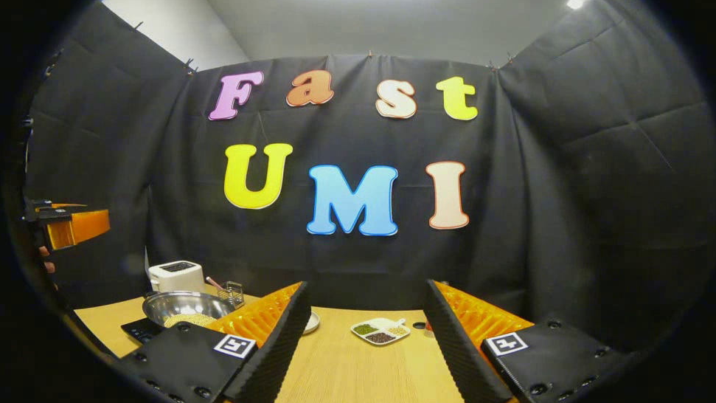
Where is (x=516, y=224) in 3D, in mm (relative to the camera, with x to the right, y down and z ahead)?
(621, 116, 781)

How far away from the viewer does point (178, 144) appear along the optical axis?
0.964 meters

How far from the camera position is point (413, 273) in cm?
89.1

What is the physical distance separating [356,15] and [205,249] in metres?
2.479

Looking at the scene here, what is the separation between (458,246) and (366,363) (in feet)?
2.034

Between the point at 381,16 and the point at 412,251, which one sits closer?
the point at 412,251

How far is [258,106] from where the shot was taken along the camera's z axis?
3.326ft

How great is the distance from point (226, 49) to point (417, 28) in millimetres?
2058

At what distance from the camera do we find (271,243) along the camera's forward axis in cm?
92.8

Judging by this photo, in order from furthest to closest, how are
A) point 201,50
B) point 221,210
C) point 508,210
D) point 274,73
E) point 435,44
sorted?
point 435,44 > point 201,50 > point 274,73 > point 221,210 > point 508,210

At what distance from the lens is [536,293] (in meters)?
0.597

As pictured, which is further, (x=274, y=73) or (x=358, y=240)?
(x=274, y=73)

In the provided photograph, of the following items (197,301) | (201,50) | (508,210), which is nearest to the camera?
(197,301)

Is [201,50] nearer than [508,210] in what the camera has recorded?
No

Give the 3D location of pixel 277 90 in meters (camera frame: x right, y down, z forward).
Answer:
(-0.416, -0.629, 1.031)

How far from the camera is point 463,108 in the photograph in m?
0.957

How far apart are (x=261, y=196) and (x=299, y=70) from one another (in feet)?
2.546

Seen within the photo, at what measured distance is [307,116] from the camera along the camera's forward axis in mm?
995

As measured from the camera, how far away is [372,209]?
0.922 m

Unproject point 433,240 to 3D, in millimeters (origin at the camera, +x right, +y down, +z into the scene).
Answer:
(299, 178, 896)

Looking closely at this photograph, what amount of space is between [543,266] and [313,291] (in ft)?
2.909

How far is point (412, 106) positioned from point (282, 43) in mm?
2115

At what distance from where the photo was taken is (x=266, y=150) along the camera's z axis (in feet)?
3.178
